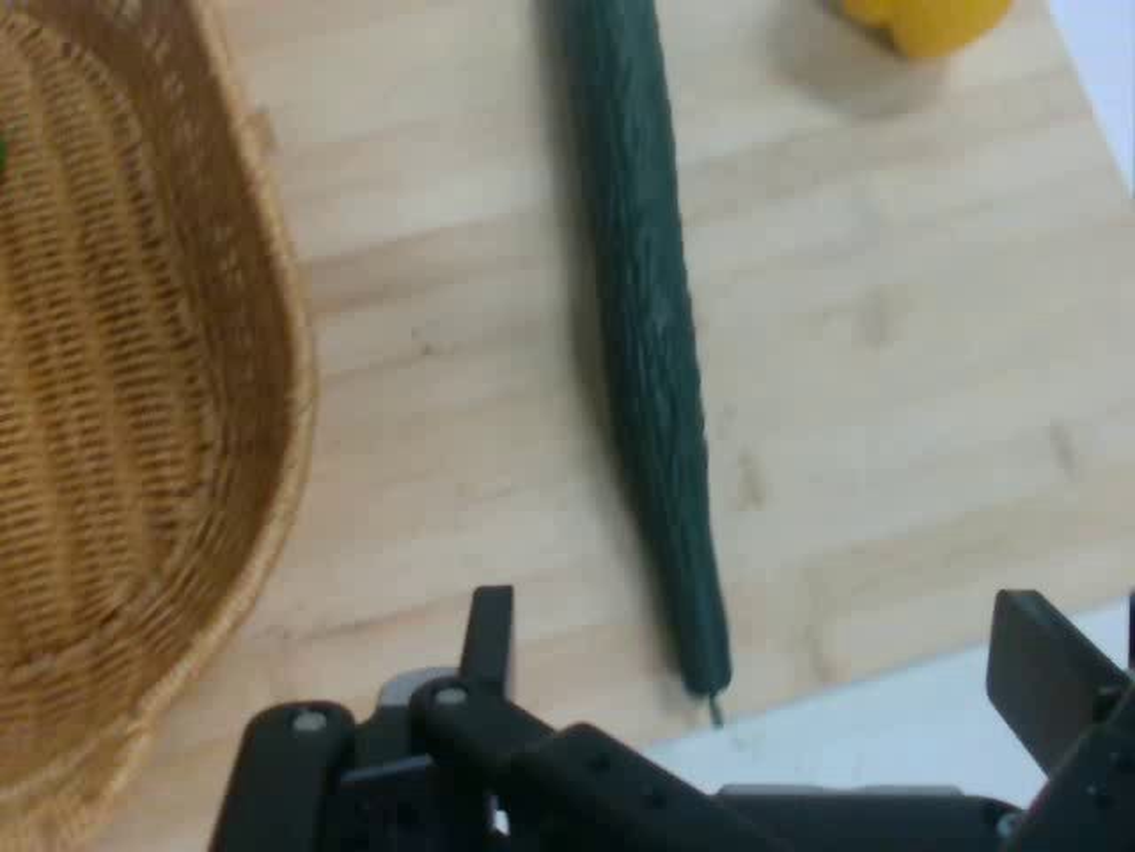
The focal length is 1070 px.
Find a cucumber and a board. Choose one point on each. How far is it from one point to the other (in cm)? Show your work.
Cucumber: pixel (646, 318), depth ≈ 39.8 cm
Board: pixel (444, 355), depth ≈ 42.3 cm
Offset in the image plane ≈ 7.9 cm
Depth offset = 42.3 - 39.8 = 2.5 cm
Total distance = sqrt(offset in the image plane^2 + depth offset^2) = sqrt(7.9^2 + 2.5^2) = 8.3 cm
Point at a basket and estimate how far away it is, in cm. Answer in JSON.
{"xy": [178, 444], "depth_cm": 40.4}
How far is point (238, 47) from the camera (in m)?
0.45
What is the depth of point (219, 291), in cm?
40.6
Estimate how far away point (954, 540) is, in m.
0.42
